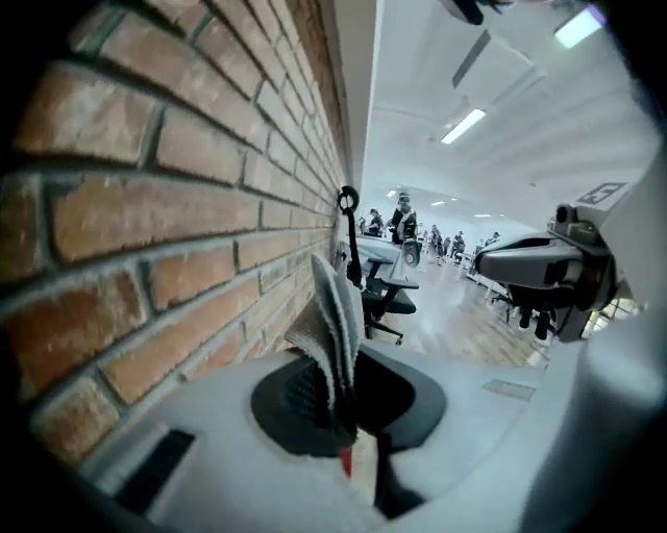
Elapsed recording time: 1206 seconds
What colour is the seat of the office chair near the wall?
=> The seat of the office chair is black.
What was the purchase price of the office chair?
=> The price of the chair cannot be determined from the photo.
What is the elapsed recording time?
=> 1206 seconds.
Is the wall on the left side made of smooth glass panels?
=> No, it is made of bricks.
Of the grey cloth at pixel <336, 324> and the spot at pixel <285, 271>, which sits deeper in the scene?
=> The spot at pixel <285, 271> is farther.
